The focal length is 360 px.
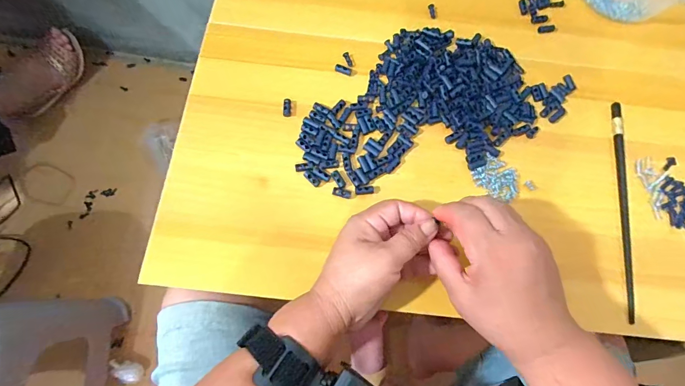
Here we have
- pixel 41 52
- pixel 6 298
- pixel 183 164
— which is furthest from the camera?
pixel 41 52

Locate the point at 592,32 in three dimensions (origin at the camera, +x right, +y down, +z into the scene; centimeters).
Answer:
(29.6, -19.0, 43.2)

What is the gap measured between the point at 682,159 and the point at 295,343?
17.04 inches

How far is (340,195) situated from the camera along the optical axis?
35.4cm

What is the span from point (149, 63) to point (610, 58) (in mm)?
989

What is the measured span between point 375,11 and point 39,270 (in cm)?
85.7

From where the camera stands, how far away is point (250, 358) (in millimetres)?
254

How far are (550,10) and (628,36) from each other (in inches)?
3.82

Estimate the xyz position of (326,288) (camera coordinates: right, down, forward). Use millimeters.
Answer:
(-13, 73, 279)

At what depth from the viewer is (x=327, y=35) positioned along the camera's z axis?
41.1 centimetres

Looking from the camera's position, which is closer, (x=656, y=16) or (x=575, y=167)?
(x=575, y=167)

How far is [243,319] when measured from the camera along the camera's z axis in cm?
35.4

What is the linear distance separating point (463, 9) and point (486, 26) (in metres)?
0.034

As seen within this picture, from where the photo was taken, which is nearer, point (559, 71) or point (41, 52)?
point (559, 71)

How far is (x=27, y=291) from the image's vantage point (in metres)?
0.758

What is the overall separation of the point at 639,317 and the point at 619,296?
0.073 ft

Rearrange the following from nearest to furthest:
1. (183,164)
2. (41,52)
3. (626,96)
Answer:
(183,164), (626,96), (41,52)

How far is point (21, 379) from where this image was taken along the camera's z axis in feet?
1.722

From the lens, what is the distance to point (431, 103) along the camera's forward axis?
1.268 ft

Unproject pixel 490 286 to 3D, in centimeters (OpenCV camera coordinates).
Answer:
(9.9, 6.2, 24.3)

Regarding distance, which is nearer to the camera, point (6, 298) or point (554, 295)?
point (554, 295)

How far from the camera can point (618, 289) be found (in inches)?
13.43

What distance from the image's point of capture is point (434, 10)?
428 mm
